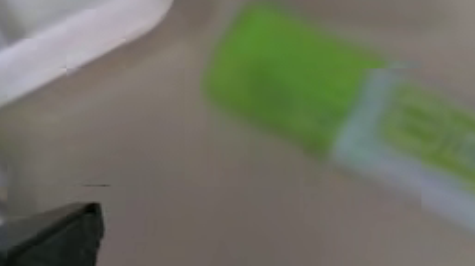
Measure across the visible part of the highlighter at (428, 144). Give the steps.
Physical size ≈ 2.1 cm
Edges: (405, 191), (448, 104)
Apparent size = sqrt((448 - 405)^2 + (191 - 104)^2) = 97 px
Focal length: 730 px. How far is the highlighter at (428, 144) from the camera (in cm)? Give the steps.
Distance from the camera = focal length * physical size / apparent size = 730 * 2.1 / 97 = 15.8 cm
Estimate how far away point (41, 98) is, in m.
0.157
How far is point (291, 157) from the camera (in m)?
0.163
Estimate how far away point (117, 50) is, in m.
0.165
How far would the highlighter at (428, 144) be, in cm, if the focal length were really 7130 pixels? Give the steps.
Distance from the camera = focal length * physical size / apparent size = 7130 * 2.1 / 97 = 154.4 cm
